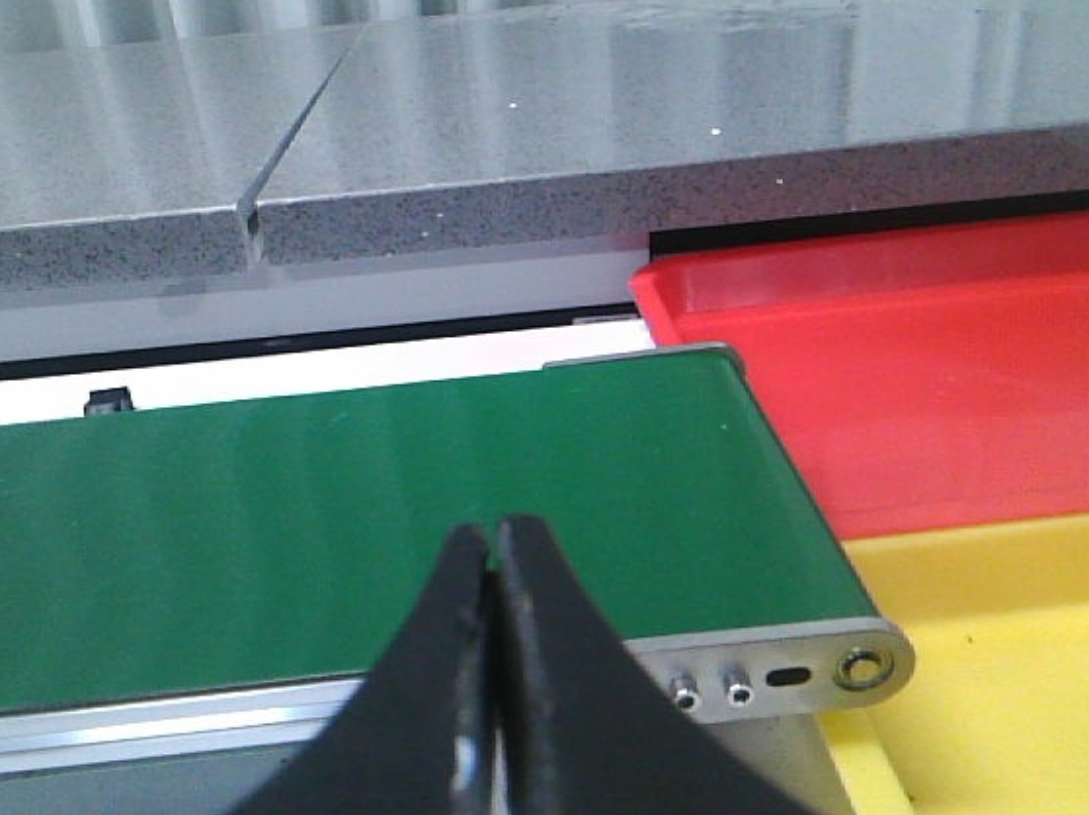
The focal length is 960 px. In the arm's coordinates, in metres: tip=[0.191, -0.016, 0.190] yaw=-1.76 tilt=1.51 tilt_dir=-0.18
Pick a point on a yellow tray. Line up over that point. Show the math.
Yellow tray: at (1002, 728)
Spot straight below the gripper: below the picture
Offset right in the picture ≈ 0.140 m
Offset up in the picture ≈ 0.131 m
Picture right, in the arm's axes = (cos(yaw), sin(yaw)) = (cos(-1.76), sin(-1.76)) = (-0.188, -0.982)
Picture up, in the arm's axes = (-sin(yaw), cos(yaw)) = (0.982, -0.188)
Move = offset right × picture right + offset up × picture up = 0.140 × (-0.188, -0.982) + 0.131 × (0.982, -0.188) = (0.102, -0.162) m
Target = tip + move = (0.191, -0.016) + (0.102, -0.162) = (0.293, -0.178) m
Length of the move = √(0.102² + (-0.162)²) = 0.191 m
Already lined up (within 0.02 m)? 0.191 ≥ 0.02, so no
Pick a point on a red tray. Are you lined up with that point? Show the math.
Red tray: at (931, 367)
Spot straight below the gripper: below the picture
Offset right in the picture ≈ 0.205 m
Offset up in the picture ≈ 0.346 m
Picture right, in the arm's axes = (cos(yaw), sin(yaw)) = (cos(-1.76), sin(-1.76)) = (-0.188, -0.982)
Picture up, in the arm's axes = (-sin(yaw), cos(yaw)) = (0.982, -0.188)
Move = offset right × picture right + offset up × picture up = 0.205 × (-0.188, -0.982) + 0.346 × (0.982, -0.188) = (0.301, -0.266) m
Target = tip + move = (0.191, -0.016) + (0.301, -0.266) = (0.492, -0.282) m
Length of the move = √(0.301² + (-0.266)²) = 0.402 m
Lined up (within 0.02 m)? 0.402 ≥ 0.02, so no
